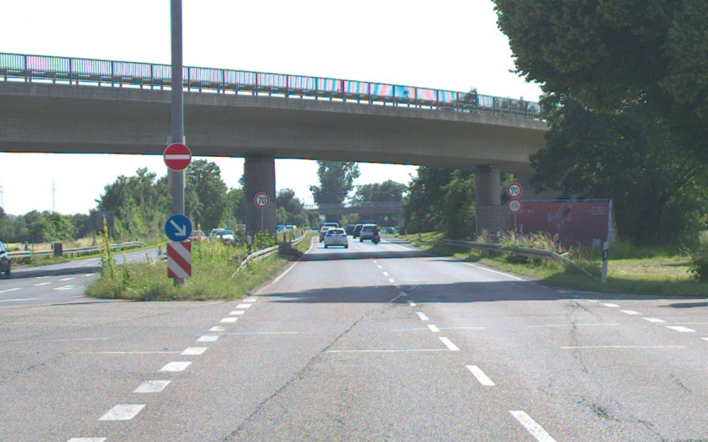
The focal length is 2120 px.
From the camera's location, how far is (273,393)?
19564mm

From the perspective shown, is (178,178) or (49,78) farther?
(49,78)

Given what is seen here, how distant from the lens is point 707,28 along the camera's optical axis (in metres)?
51.4

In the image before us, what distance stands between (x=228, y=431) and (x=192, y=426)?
62 centimetres

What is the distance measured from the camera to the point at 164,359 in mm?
24487

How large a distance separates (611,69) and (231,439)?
145 ft

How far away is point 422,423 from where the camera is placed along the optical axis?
53.7 feet

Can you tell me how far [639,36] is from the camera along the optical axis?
55.5 meters

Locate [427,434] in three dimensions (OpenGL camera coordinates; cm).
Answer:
(53, -156, -1545)

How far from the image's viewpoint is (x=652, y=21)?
5372 centimetres

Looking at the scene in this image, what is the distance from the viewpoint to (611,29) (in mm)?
53752

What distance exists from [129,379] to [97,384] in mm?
1069

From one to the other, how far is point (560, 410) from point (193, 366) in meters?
6.75

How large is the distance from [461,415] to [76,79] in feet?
209

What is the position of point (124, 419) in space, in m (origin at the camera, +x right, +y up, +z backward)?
(-1.82, -1.57, -16.80)

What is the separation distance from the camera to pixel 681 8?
2082 inches

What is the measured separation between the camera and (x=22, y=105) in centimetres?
8011

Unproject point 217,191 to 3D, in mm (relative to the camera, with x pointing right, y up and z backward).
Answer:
(-2877, 623, -44658)

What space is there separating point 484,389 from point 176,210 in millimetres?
25426
